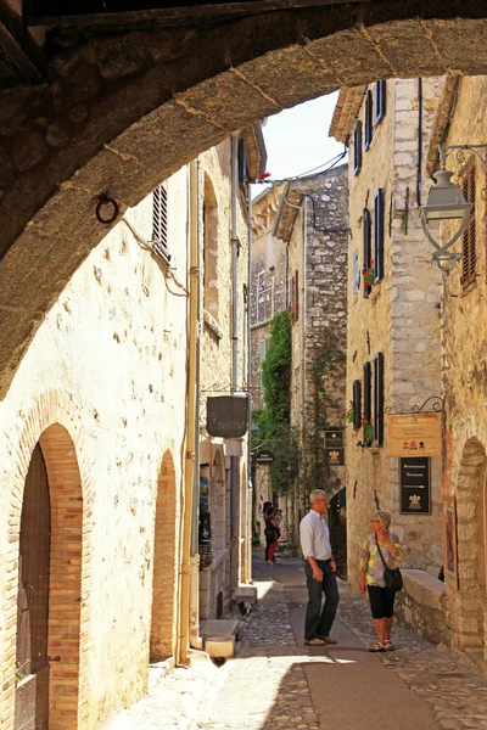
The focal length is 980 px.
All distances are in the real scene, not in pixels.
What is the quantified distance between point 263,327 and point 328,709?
27.8m

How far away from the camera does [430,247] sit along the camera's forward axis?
549 inches

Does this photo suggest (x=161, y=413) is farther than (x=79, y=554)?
Yes

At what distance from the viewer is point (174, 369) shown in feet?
29.4

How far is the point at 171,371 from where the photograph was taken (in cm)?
873

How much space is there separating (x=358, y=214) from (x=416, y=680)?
11729 mm

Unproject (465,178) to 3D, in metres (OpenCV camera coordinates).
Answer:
(2.17, -1.83, 9.62)

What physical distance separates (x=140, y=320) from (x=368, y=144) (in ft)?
35.5

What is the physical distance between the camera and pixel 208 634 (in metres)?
10.3

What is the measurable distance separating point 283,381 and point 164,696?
2270 centimetres

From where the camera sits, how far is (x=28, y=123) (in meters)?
3.46

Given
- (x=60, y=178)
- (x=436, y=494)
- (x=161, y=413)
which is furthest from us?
(x=436, y=494)

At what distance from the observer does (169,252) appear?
852cm

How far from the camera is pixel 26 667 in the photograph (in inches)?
195

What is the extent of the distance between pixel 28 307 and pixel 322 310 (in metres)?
22.1

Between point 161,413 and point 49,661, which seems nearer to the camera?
point 49,661

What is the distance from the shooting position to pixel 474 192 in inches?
363

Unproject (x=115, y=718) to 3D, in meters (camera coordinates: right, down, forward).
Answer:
(-0.81, 2.22, 6.18)

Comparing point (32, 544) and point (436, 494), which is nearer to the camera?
point (32, 544)

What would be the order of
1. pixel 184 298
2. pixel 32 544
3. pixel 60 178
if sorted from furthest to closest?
pixel 184 298
pixel 32 544
pixel 60 178

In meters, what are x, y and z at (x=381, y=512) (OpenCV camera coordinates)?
(1.43, 1.53, 10.21)

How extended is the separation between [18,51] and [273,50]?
2.74ft

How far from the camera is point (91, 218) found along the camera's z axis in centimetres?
378
